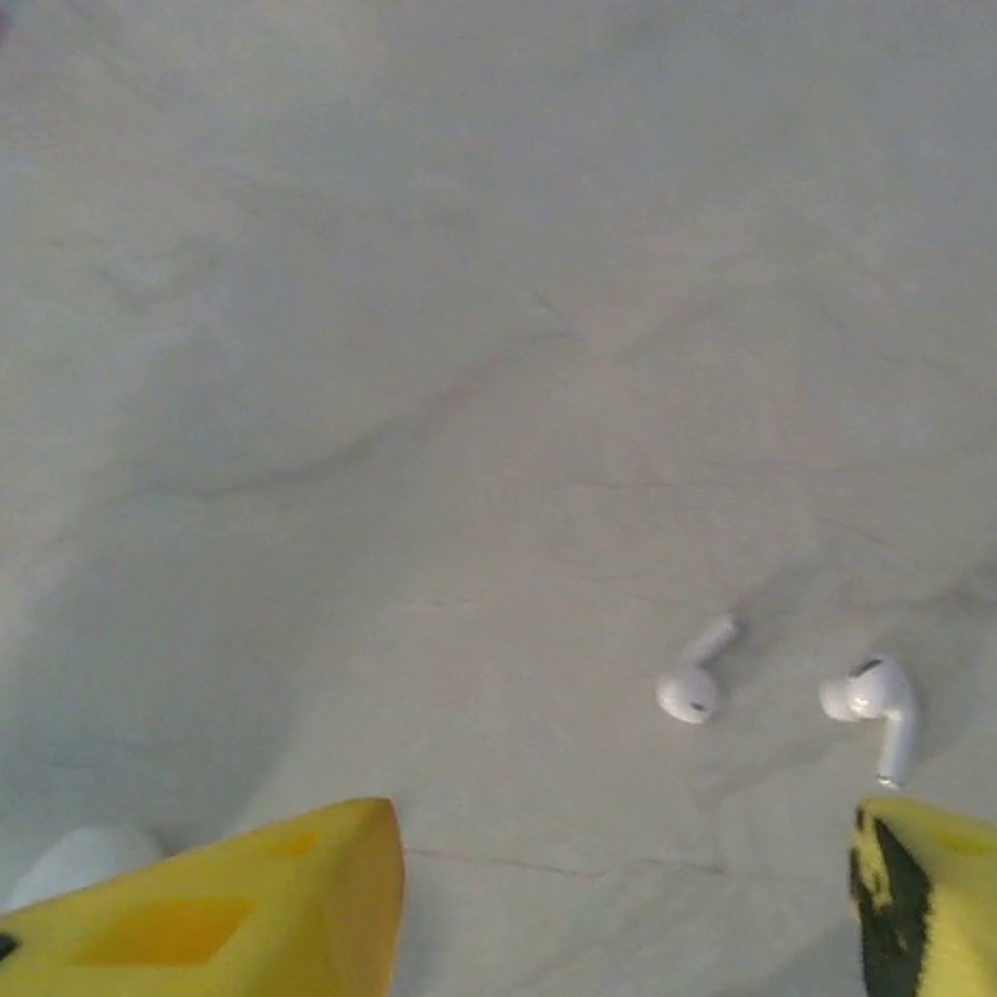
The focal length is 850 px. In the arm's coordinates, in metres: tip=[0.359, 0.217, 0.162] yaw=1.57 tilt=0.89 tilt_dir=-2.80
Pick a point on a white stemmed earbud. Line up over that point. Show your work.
White stemmed earbud: pixel (876, 690)
Going straight down, the gripper lands at: (840, 838)
Offset right in the image ≈ 0.015 m
Offset up in the image ≈ 0.035 m
Image right, in the arm's axes = (cos(yaw), sin(yaw)) = (cos(1.57), sin(1.57)) = (0.001, 1.000)
Image up, in the arm's axes = (-sin(yaw), cos(yaw)) = (-1.000, 0.001)
Move = offset right * image right + offset up * image up = 0.015 * (0.001, 1.000) + 0.035 * (-1.000, 0.001) = (-0.035, 0.015) m
New position = tip + move = (0.359, 0.217) + (-0.035, 0.015) = (0.324, 0.232) m
Length of the move = sqrt((-0.035)^2 + 0.015^2) = 0.038 m
Lined up before the move (within 0.02 m)? 0.038 >= 0.02, so no
